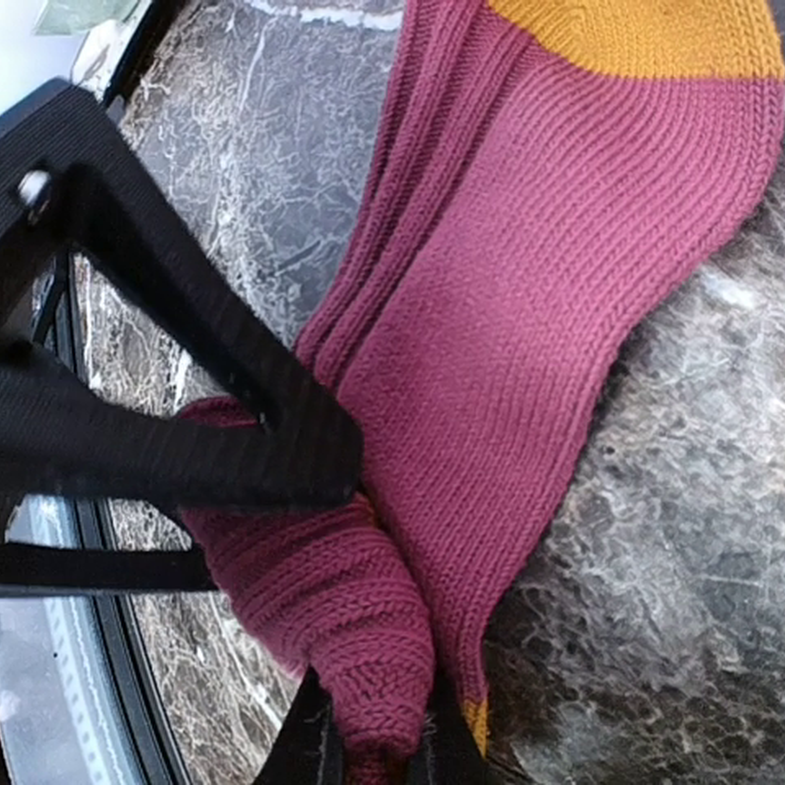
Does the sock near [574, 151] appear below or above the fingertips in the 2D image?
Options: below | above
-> above
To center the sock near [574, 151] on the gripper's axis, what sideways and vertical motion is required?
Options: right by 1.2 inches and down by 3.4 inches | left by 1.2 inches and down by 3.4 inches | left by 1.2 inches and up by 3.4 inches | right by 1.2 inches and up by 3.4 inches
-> right by 1.2 inches and up by 3.4 inches
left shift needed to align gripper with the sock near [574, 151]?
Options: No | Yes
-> No
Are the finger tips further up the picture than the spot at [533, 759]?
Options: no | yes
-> yes
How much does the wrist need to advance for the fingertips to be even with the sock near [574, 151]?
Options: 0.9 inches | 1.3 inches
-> 0.9 inches
